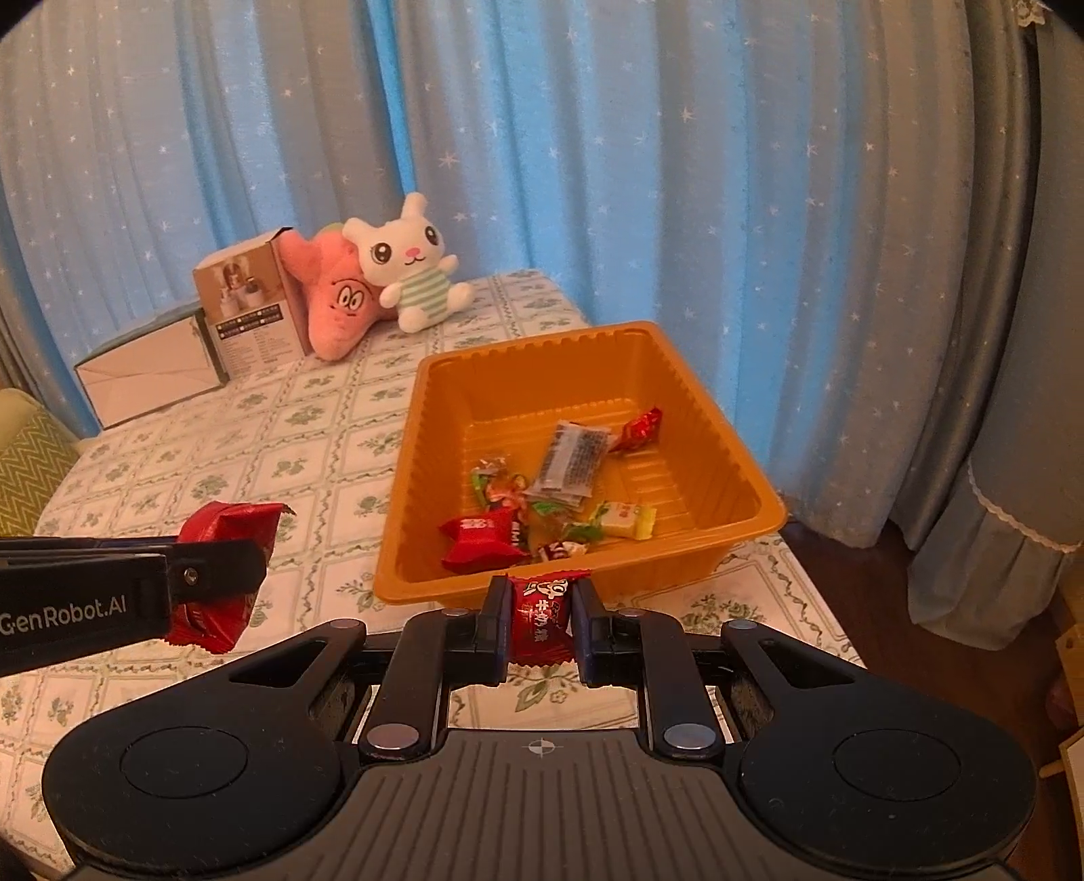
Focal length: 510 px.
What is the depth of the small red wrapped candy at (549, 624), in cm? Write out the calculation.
Actual size ~ 2.4 cm
Opposite edges: (549, 575), (550, 666)
Size in pixels = sqrt((550 - 549)**2 + (666 - 575)**2) = 91 px
Depth = focal length * actual size / size in pixels = 510 * 2.4 / 91 = 13.5 cm
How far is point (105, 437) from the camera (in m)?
0.604
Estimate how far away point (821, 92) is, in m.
0.611
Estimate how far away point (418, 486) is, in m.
0.320
